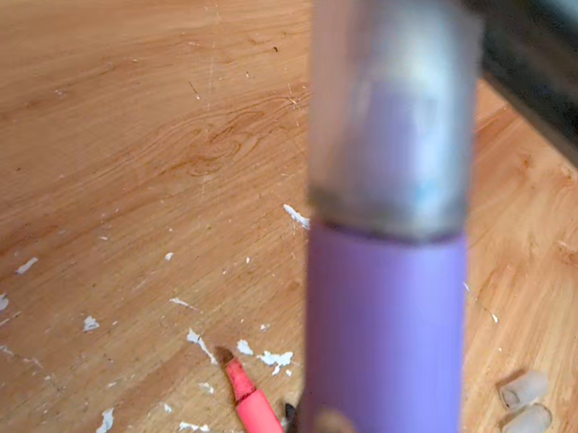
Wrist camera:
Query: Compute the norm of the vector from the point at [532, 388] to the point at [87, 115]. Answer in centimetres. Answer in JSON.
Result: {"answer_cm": 34.8}
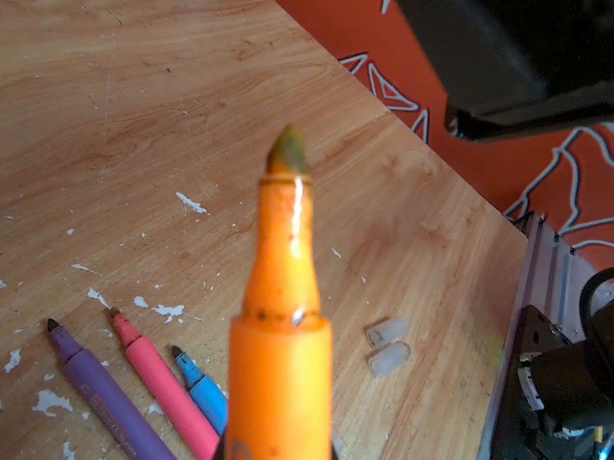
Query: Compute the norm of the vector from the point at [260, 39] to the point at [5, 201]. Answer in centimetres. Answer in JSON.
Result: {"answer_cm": 37.8}
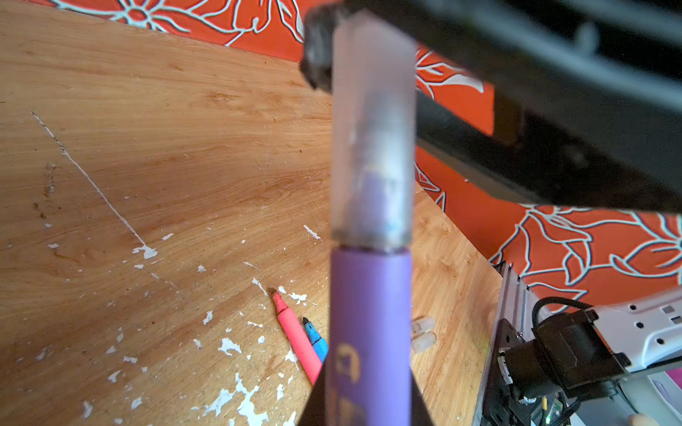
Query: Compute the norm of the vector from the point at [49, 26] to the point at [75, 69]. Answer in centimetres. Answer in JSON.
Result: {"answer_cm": 7.6}
